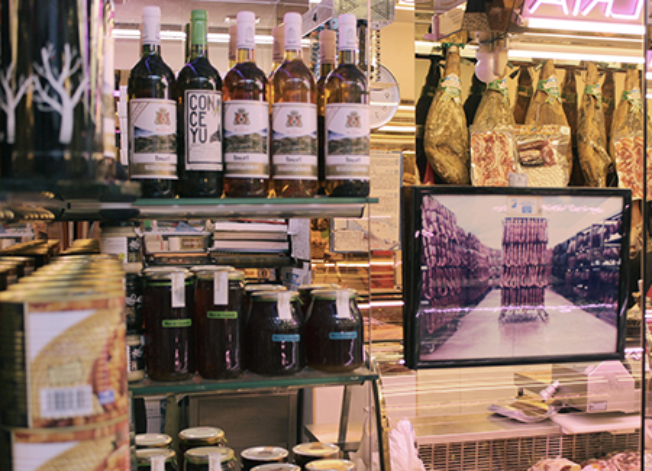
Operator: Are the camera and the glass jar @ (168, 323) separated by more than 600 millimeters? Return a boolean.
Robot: true
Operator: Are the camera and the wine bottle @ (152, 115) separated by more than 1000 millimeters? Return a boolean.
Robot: true
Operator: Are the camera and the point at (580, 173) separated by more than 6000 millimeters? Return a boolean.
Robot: false
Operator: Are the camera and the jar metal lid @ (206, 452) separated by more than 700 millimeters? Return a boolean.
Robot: true
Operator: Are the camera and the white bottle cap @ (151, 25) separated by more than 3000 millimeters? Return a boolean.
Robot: false
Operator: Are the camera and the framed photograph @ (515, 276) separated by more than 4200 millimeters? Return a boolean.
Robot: false
